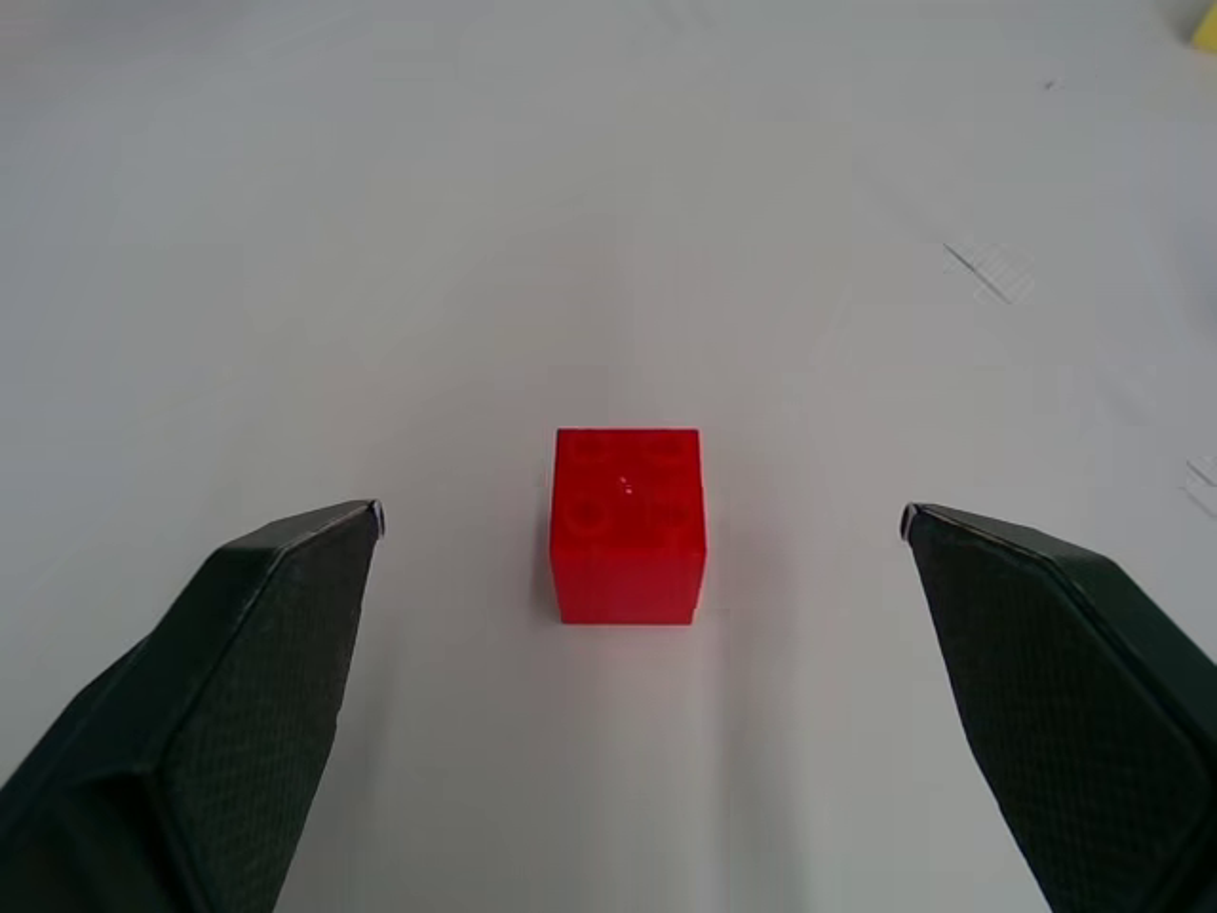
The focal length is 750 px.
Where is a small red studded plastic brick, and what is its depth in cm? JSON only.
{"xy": [628, 518], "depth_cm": 14.2}
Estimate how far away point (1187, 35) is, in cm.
31.9
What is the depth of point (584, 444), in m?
0.151
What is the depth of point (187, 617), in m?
0.065
